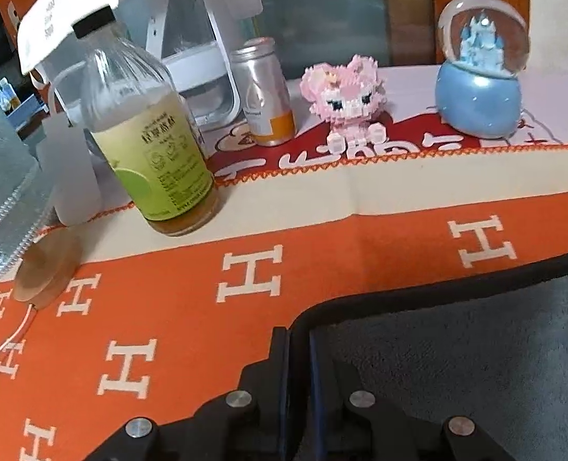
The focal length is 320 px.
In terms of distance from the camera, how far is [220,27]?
0.309m

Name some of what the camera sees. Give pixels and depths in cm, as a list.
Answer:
- towel (503, 372): 13.1 cm
- orange H-patterned tablecloth (190, 310): 21.8 cm
- can (263, 90): 30.5 cm
- pink toy (341, 96): 27.7 cm
- juice bottle (148, 137): 20.5 cm

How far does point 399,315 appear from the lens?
0.557ft

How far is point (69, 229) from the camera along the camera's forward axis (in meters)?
0.307

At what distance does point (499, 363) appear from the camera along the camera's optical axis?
135 mm

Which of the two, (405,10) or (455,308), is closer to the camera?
(455,308)

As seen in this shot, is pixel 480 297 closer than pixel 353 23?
Yes

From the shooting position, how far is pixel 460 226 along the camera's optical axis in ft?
0.710

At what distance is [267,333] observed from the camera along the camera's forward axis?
0.194m

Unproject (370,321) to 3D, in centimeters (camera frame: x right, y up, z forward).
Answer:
(4.8, -5.1, 17.1)

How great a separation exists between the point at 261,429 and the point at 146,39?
0.399 m

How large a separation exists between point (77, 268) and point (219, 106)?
0.259 metres

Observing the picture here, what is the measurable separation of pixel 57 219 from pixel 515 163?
51.1 centimetres

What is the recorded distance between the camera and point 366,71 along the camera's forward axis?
276 mm

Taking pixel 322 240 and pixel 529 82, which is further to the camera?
pixel 529 82

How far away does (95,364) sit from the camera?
0.658 feet

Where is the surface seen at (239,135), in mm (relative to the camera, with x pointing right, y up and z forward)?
(-54, 117, 380)

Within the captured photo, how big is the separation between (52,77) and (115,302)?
32.2 centimetres
